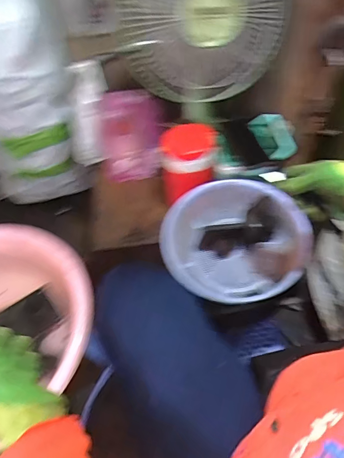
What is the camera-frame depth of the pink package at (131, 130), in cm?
94.1
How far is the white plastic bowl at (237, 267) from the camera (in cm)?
68.7
